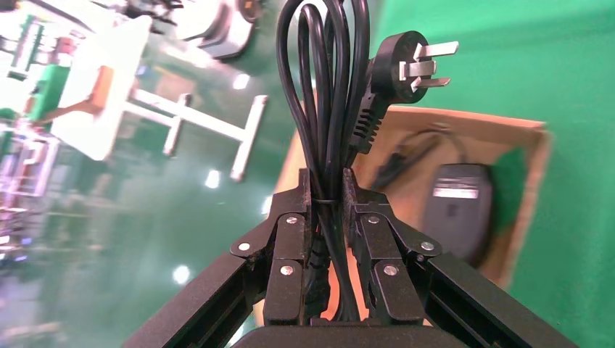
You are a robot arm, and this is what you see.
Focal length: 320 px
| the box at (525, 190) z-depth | 27.4 cm. |
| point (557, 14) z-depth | 28.6 cm. |
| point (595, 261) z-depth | 23.9 cm. |
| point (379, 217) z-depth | 12.2 cm. |
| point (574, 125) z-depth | 26.3 cm. |
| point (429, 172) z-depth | 32.9 cm. |
